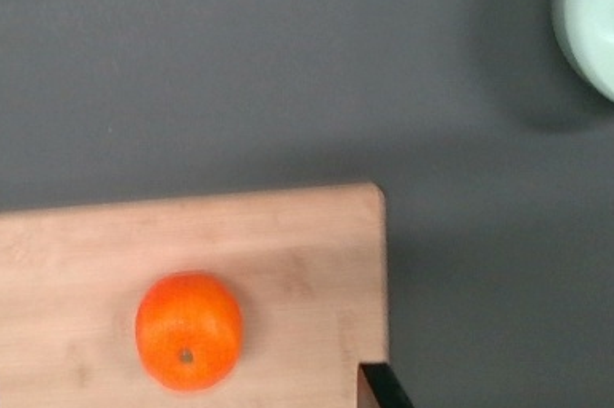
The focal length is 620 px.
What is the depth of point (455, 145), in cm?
40.1
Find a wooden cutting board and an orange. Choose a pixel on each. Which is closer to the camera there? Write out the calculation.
Wooden cutting board: pixel (31, 295), depth ≈ 42.2 cm
Orange: pixel (187, 316), depth ≈ 36.6 cm
Depths: 36.6 < 42.2
Closer to the camera: orange
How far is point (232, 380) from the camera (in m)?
0.43
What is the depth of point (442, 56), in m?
0.39
